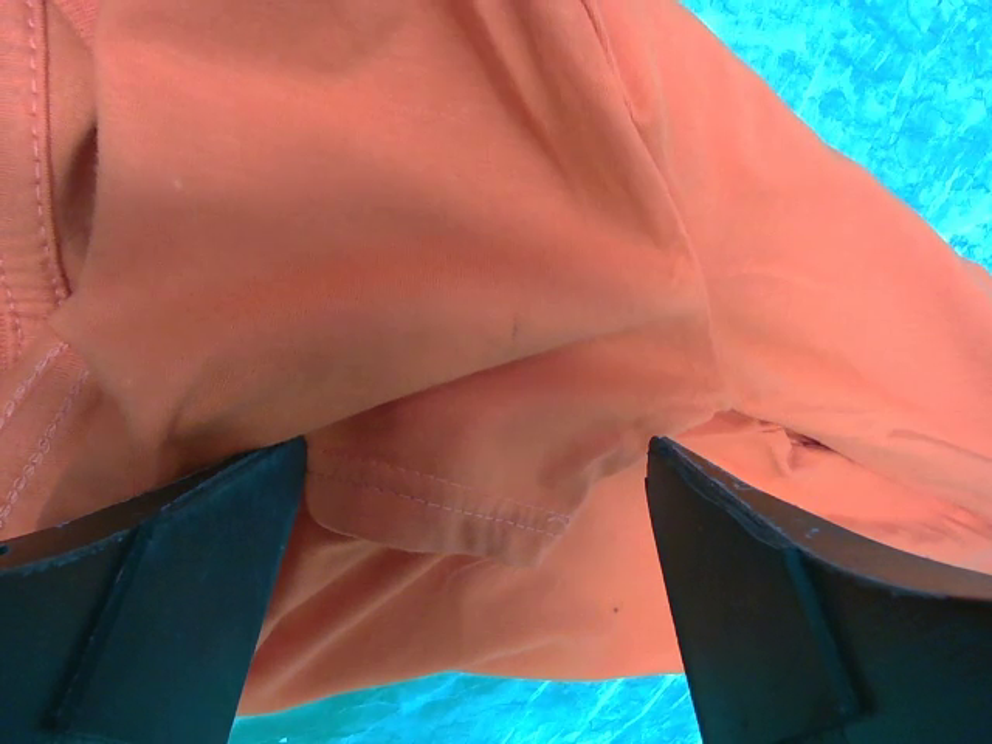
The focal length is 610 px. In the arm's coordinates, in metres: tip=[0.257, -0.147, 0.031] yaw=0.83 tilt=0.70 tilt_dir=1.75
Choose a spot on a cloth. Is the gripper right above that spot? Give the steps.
Cloth: at (484, 247)
Where the gripper would land: (462, 440)
Offset right in the image ≈ 0.006 m
Offset up in the image ≈ 0.049 m
Image right, in the arm's axes = (cos(yaw), sin(yaw)) = (cos(0.83), sin(0.83)) = (0.675, 0.738)
Image up, in the arm's axes = (-sin(yaw), cos(yaw)) = (-0.738, 0.675)
Move = offset right * image right + offset up * image up = 0.006 * (0.675, 0.738) + 0.049 * (-0.738, 0.675) = (-0.032, 0.038) m
Target = tip + move = (0.257, -0.147) + (-0.032, 0.038) = (0.225, -0.109) m
Distance to move = sqrt((-0.032)^2 + 0.038^2) = 0.050 m
Lined up (within 0.02 m)? 0.050 >= 0.02, so no
